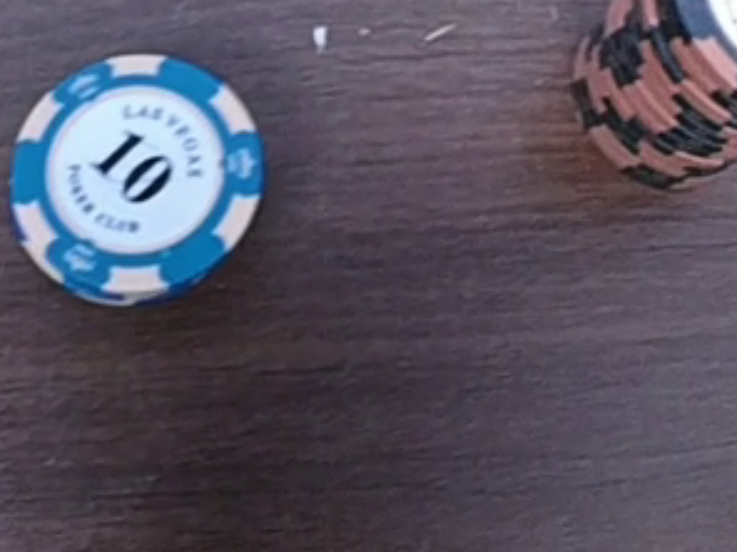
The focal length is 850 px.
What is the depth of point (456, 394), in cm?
14.2
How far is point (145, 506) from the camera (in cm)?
13.3
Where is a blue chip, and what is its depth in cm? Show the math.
Pixel: (138, 162)
Opposite edges: (42, 269), (226, 86)
Size in pixels = √((226 − 42)² + (269 − 86)²) = 260 px
Actual size ≈ 4.1 cm
Distance = focal length × actual size ÷ size in pixels = 850 × 4.1 ÷ 260 = 13.4 cm
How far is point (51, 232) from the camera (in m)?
0.13
